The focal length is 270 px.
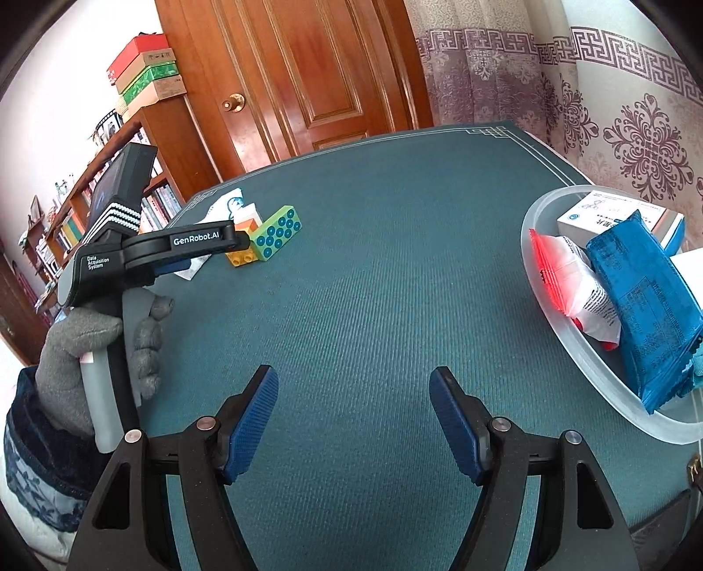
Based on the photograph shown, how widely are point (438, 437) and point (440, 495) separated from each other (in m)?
0.031

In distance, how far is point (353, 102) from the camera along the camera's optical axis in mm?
702

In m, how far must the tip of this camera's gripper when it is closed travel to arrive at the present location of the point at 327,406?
0.034

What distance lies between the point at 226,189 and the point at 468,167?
49.2 centimetres

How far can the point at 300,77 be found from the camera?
64.0 centimetres

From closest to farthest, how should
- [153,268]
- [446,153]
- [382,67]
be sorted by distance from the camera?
[153,268]
[446,153]
[382,67]

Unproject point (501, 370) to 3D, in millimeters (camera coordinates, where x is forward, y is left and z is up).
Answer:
(129, -82, -40)

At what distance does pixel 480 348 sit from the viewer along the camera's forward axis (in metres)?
0.143

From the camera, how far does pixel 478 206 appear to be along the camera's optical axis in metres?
0.236

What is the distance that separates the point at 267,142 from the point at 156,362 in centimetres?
90.0

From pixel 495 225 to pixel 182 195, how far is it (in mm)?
922

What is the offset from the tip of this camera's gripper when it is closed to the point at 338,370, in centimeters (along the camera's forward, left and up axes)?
(3.2, 1.0, -0.7)

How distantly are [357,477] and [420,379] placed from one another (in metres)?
0.063

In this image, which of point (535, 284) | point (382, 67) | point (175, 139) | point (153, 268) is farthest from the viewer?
point (175, 139)

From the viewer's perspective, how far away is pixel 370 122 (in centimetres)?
74.8

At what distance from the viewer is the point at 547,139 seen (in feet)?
1.227

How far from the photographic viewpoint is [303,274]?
23.4cm

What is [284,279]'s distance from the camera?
238 millimetres

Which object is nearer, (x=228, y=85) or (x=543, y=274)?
(x=543, y=274)

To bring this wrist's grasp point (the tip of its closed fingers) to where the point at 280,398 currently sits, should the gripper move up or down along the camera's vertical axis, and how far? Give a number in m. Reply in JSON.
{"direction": "down", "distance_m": 0.026}

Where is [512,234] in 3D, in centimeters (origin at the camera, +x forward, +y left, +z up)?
(19.7, -13.7, 5.4)

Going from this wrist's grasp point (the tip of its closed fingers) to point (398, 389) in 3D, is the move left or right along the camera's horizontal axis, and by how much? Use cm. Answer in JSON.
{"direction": "right", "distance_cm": 2.4}

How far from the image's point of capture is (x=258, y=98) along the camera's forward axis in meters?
0.690

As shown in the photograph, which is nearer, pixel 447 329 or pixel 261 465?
pixel 261 465

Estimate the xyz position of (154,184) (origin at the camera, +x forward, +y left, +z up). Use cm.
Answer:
(70.7, 70.2, 40.1)

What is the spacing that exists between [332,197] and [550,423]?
321 mm

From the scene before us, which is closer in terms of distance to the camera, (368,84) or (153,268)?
(153,268)
